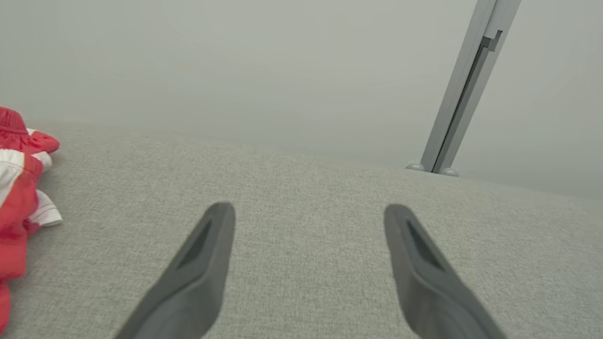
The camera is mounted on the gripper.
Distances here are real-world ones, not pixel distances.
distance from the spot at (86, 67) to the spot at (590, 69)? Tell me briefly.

Best guess: 87.8 cm.

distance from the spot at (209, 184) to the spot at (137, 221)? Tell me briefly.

Best guess: 7.5 cm.

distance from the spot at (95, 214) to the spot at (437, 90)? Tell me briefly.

Best guess: 58.3 cm.

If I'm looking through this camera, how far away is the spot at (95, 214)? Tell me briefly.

Approximately 29.6 cm.

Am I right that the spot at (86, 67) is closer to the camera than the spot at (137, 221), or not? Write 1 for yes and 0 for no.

0

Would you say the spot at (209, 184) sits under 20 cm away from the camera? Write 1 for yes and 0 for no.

0

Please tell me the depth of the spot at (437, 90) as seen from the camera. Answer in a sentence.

I'd estimate 69.1 cm.

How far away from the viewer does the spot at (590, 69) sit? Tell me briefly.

About 65.7 cm.

